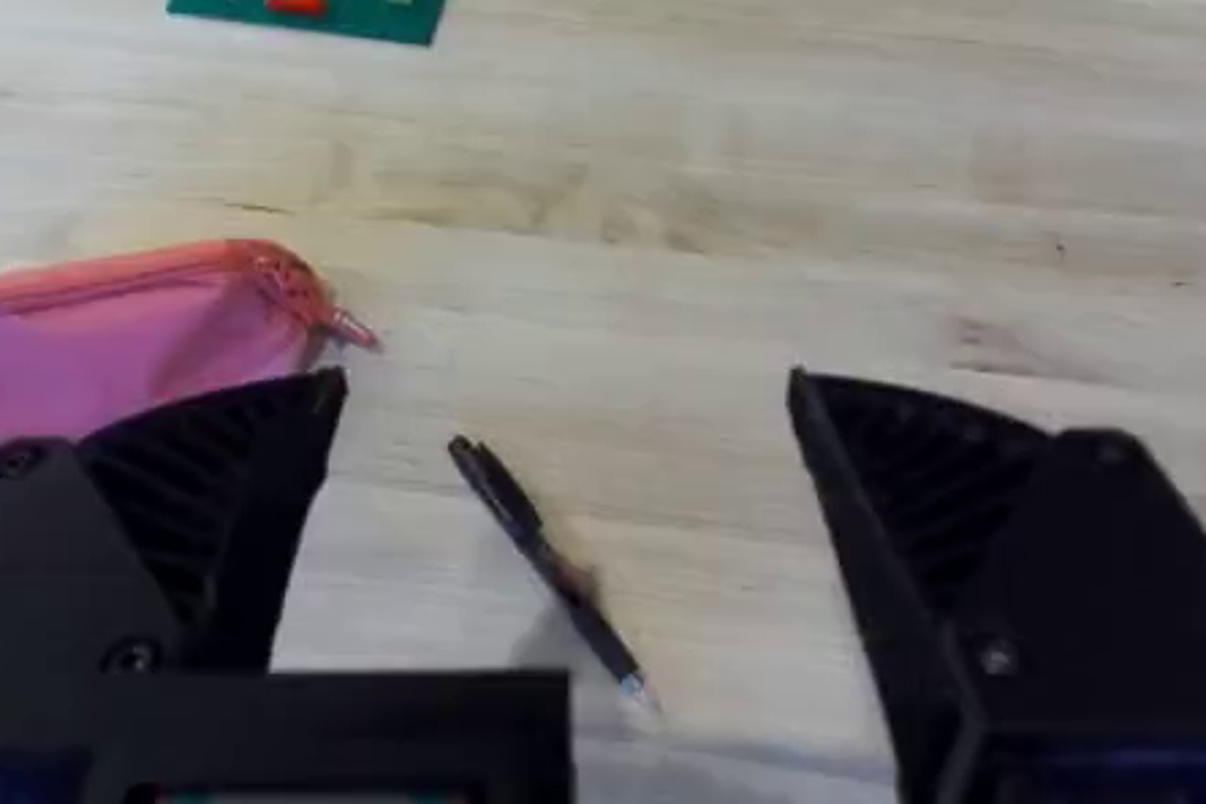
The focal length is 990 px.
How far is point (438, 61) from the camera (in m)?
0.551
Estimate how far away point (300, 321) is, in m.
0.454
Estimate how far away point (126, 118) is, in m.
0.549
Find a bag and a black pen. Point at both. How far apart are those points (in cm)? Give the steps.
Bag: at (33, 357), depth ≈ 41.1 cm
Black pen: at (547, 560), depth ≈ 42.7 cm
Gap across the image ≈ 23.0 cm
Depth gap = 42.7 − 41.1 = 1.6 cm
Straight-line distance = √(gap across the image² + depth gap²) = √(23.0² + 1.6²) = 23.1 cm
